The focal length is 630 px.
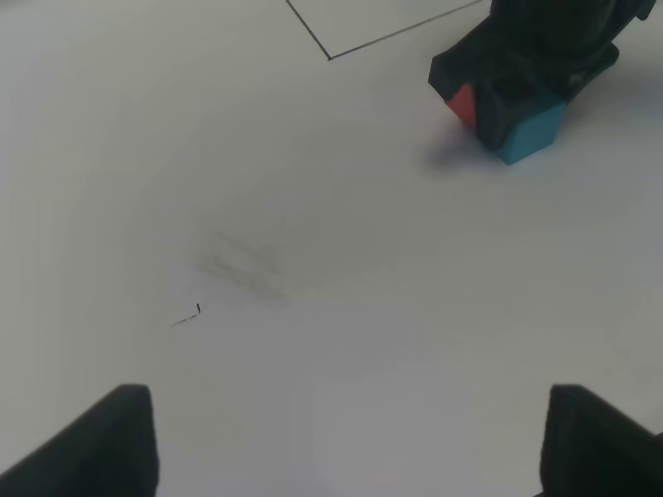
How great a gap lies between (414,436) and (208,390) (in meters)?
0.11

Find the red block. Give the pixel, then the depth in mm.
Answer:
[462, 103], 397 mm

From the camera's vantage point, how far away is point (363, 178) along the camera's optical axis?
16.03 inches

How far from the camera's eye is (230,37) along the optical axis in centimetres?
50.1

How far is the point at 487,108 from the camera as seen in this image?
0.38m

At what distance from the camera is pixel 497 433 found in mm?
310

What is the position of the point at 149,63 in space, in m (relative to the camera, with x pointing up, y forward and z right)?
(0.142, 0.496, -0.141)

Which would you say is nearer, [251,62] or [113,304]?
[113,304]

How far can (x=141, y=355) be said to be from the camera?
1.171 ft

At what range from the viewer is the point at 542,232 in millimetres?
369

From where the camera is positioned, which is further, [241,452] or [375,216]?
[375,216]

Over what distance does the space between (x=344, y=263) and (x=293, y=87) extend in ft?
0.52

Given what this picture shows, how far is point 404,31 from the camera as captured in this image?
0.48m

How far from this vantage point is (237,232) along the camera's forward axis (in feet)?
1.30

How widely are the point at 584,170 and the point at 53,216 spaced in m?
0.34

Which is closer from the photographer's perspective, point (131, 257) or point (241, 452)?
point (241, 452)

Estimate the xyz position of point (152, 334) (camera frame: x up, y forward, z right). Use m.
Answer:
(-0.052, 0.363, -0.102)

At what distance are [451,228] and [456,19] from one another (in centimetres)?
19.2
